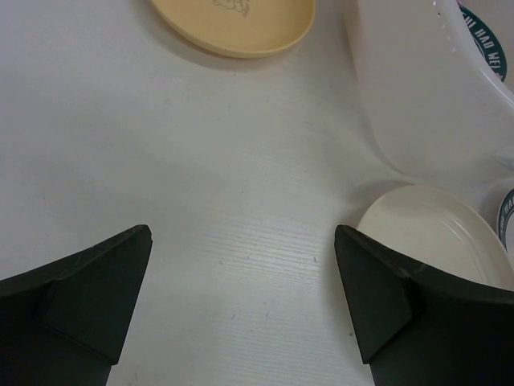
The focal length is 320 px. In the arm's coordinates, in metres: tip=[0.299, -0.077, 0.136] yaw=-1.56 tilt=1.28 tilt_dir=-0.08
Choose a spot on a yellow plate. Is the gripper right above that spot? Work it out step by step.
Yellow plate: pixel (238, 28)
Spot straight below the gripper: (211, 271)
Offset right in the image: about 0.015 m
Offset up in the image: about 0.268 m
Image right, in the arm's axes = (cos(yaw), sin(yaw)) = (cos(-1.56), sin(-1.56)) = (0.011, -1.000)
Image up, in the arm's axes = (-sin(yaw), cos(yaw)) = (1.000, 0.011)
Move = offset right * image right + offset up * image up = 0.015 * (0.011, -1.000) + 0.268 * (1.000, 0.011) = (0.268, -0.012) m
Goal = tip + move = (0.299, -0.077) + (0.268, -0.012) = (0.567, -0.089) m
Length of the move = sqrt(0.268^2 + (-0.012)^2) = 0.268 m
Lined up (within 0.02 m)? 0.268 >= 0.02, so no
